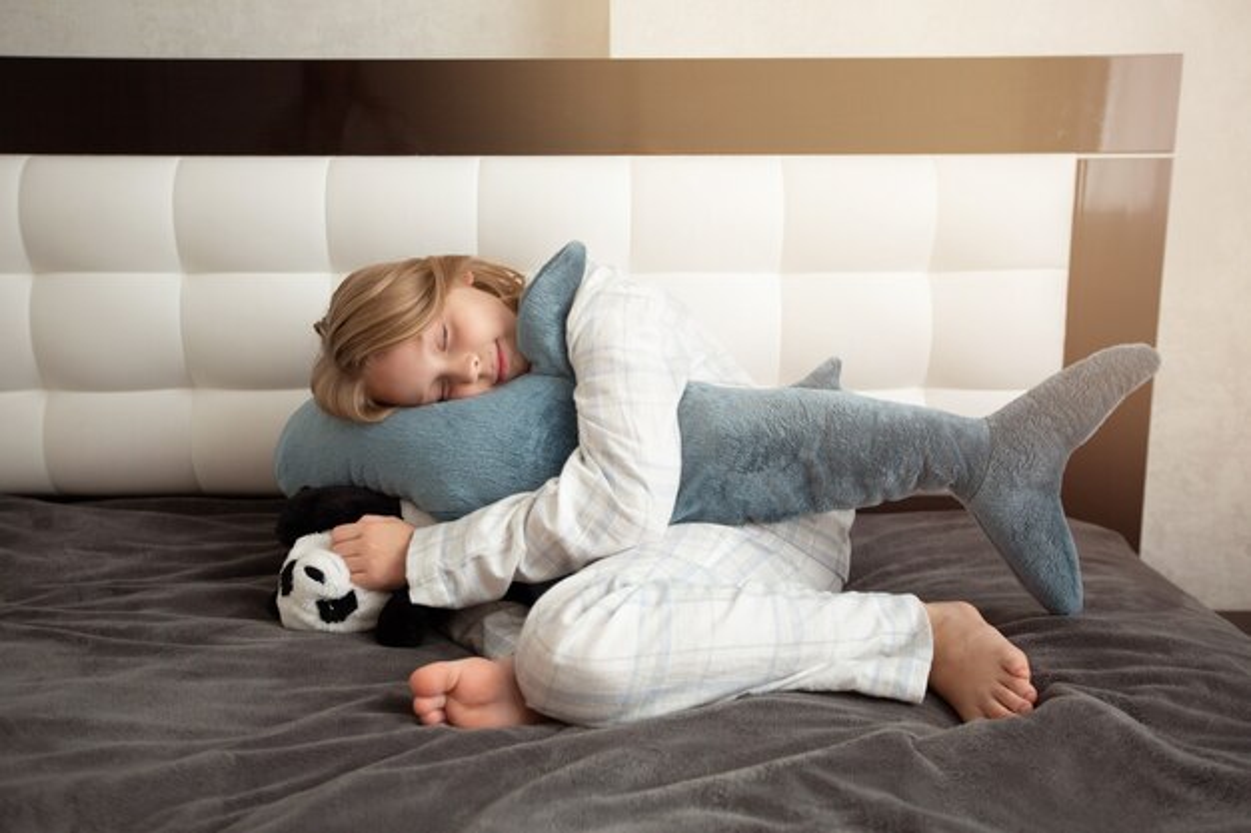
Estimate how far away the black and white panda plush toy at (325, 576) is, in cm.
120.1
